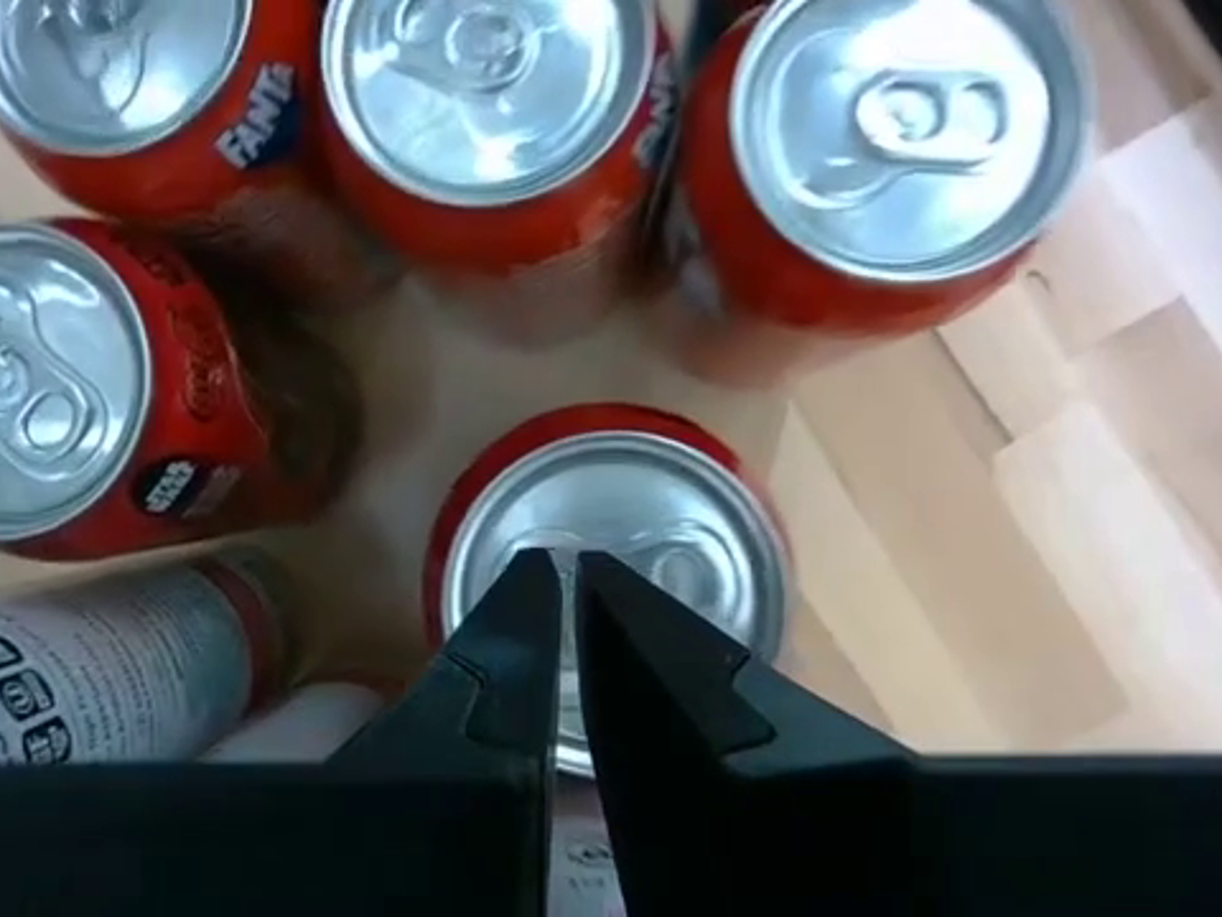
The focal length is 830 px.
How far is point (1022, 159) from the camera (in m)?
0.128
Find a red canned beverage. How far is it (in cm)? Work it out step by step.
Location: (502, 100)
Edge pixels: (332, 171), (655, 171)
Size in pixels = 655 - 332 = 323 px
Actual size ~ 5.6 cm
Distance from the camera = focal length * actual size / size in pixels = 830 * 5.6 / 323 = 14.4 cm
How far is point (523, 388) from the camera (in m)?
0.256
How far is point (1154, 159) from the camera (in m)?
0.281
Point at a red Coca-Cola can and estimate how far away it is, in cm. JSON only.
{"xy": [889, 118], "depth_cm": 12.9}
